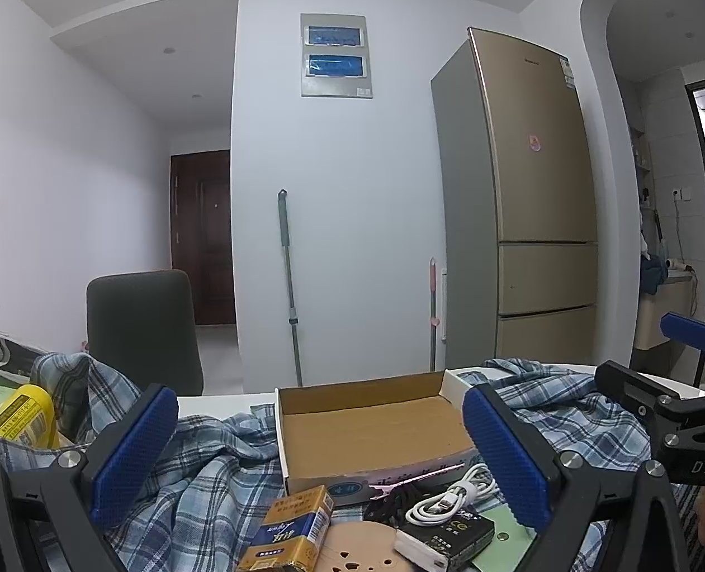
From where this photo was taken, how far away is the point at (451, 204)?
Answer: It's 144.8 cm away.
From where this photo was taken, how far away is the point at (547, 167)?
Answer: It's 105.7 cm away.
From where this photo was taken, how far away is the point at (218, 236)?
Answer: It's 380.7 cm away.
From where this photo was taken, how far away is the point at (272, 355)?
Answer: It's 147.3 cm away.
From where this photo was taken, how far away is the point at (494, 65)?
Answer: It's 98.9 cm away.
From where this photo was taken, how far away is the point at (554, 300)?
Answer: It's 112.1 cm away.
